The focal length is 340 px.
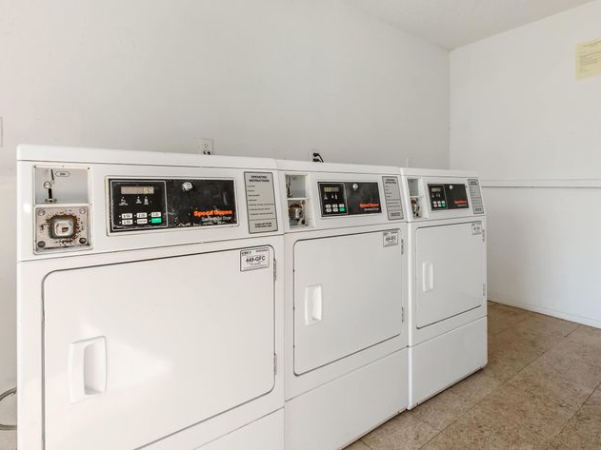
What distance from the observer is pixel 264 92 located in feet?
7.87

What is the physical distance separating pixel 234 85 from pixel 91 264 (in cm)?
163

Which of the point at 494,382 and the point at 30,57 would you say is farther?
the point at 494,382

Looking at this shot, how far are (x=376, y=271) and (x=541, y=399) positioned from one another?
53.4 inches

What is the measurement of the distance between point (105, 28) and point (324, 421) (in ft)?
7.44

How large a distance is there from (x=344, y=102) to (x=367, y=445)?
243cm

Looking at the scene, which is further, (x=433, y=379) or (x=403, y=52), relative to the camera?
(x=403, y=52)

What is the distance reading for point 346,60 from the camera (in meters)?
2.85

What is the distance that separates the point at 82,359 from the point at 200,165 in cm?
70

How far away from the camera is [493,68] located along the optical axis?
359 centimetres

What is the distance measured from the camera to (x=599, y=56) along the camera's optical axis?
9.44 ft

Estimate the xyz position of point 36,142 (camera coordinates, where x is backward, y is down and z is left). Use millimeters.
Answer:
(-1693, -400, 1270)

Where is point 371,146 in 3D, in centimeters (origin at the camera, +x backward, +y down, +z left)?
(-309, -71, -65)

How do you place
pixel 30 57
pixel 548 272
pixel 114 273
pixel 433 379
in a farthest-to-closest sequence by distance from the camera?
pixel 548 272 → pixel 433 379 → pixel 30 57 → pixel 114 273

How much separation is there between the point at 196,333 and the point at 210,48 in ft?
5.79

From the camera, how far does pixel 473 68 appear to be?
12.2 feet

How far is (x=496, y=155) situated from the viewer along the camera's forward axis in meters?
3.63

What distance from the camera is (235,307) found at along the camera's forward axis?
1295mm

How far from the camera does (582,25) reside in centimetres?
296

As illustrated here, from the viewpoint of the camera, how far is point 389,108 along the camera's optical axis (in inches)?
127

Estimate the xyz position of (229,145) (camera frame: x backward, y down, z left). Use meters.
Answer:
(-2.27, -0.53, 0.47)

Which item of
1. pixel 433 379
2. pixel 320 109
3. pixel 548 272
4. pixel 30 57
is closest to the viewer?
pixel 30 57
